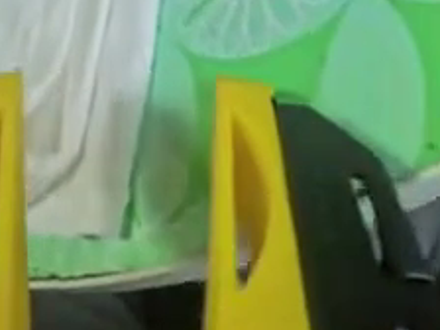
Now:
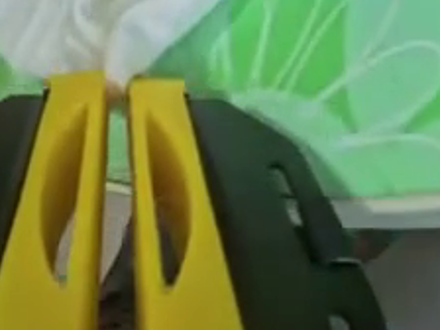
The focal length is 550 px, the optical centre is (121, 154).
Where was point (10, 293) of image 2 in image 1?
moved
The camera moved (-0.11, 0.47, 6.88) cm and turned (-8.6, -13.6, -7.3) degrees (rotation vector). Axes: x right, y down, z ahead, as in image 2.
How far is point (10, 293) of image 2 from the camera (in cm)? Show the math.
Match in image 1: it moved, so can't triangulate
Estimated depth: about 7.6 cm
